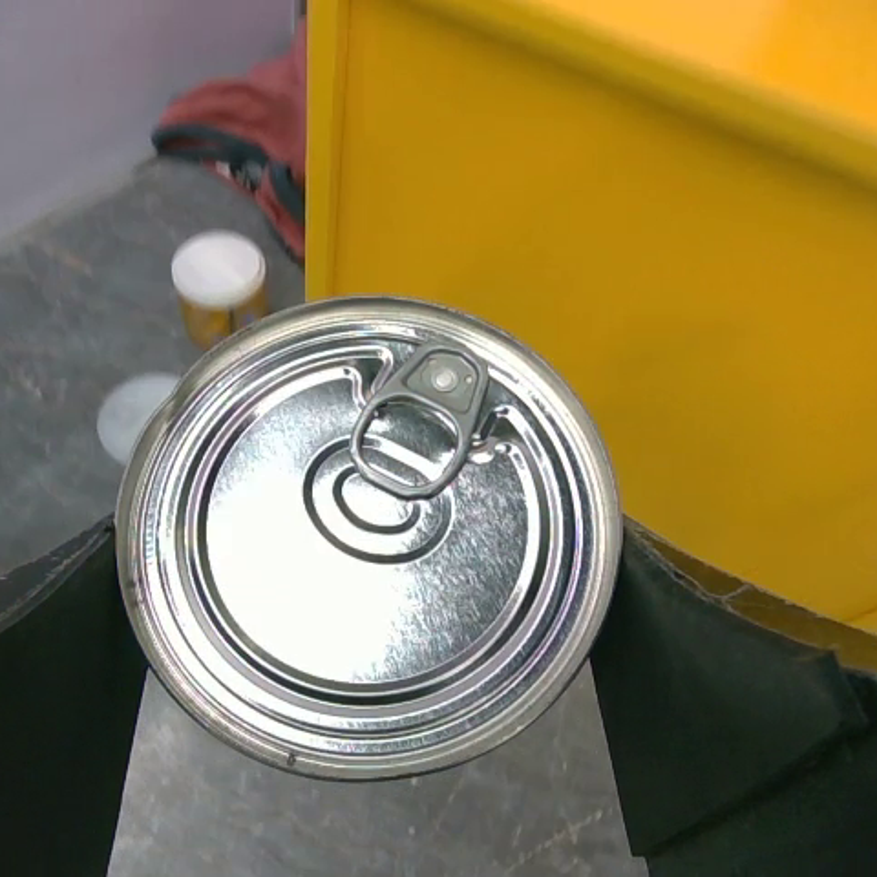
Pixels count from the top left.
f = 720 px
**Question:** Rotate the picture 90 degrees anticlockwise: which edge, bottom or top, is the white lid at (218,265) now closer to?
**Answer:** bottom

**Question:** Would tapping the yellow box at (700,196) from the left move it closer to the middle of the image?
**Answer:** no

